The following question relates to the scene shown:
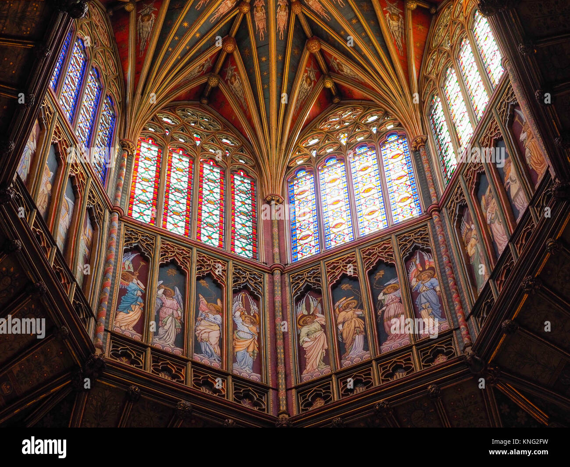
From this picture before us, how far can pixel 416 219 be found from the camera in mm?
21391

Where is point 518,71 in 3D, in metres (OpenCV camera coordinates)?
(4.10, -2.84, 14.83)

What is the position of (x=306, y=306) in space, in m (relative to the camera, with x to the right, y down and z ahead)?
(0.53, 1.82, 21.05)

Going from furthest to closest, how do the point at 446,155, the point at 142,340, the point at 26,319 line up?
the point at 446,155 → the point at 142,340 → the point at 26,319

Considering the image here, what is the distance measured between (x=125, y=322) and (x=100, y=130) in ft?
19.8

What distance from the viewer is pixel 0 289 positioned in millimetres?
15141

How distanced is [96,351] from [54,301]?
1619 mm

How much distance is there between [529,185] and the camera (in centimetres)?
1688

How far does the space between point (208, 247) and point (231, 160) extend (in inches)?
194

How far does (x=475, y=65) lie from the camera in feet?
71.0

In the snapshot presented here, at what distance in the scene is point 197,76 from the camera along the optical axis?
2675 centimetres

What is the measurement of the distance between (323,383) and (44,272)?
22.3 feet

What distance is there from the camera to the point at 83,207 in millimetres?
19094

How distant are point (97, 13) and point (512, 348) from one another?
14.6m

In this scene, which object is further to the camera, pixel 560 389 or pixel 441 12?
pixel 441 12

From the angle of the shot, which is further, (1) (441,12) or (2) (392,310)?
(1) (441,12)

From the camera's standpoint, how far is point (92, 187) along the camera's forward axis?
20094 millimetres

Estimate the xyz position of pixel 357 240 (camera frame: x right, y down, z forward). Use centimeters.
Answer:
(187, 19, 2178)

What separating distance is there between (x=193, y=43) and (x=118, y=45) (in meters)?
2.41

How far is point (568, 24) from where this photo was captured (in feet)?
46.5

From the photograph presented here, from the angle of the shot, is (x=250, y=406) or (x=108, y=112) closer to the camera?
(x=250, y=406)

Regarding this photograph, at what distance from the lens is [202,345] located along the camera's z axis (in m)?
19.3

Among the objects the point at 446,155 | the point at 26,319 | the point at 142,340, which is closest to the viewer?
the point at 26,319
